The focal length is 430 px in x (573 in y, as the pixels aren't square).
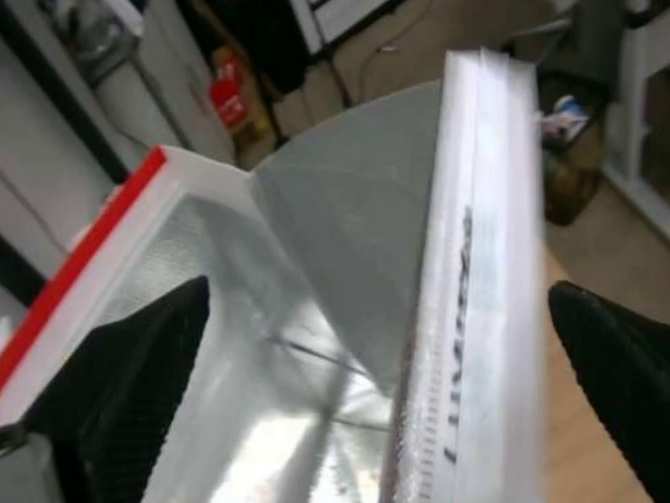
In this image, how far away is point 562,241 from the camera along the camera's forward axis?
131.9 centimetres

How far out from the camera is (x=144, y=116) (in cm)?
156.2

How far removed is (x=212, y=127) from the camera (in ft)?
7.056

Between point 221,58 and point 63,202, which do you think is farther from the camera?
point 221,58

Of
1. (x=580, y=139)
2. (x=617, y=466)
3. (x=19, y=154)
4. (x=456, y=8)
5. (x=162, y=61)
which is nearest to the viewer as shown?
(x=617, y=466)

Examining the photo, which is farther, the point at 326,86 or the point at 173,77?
the point at 326,86

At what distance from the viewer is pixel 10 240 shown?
2.759ft

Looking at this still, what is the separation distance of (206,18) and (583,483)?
249.3cm

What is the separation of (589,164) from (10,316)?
4.872 ft

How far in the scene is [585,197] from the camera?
133.5cm

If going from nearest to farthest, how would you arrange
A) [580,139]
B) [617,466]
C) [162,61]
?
[617,466] → [580,139] → [162,61]

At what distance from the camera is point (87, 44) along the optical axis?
4.914 ft

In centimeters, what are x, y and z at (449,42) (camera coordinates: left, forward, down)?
(-58.0, 220.1, -79.3)

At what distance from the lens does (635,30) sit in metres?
1.040

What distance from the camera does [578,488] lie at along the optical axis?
1.102ft

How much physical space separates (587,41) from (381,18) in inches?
60.75

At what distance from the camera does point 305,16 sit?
2.573 m

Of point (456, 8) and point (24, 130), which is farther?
point (456, 8)

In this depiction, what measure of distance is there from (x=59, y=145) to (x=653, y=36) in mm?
1500

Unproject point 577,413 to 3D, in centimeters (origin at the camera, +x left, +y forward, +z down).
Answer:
(-21.0, 36.5, 10.5)

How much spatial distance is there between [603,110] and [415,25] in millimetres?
1420

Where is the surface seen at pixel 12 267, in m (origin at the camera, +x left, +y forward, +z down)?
(0.594, 0.792, 0.022)

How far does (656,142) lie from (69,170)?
5.628 ft
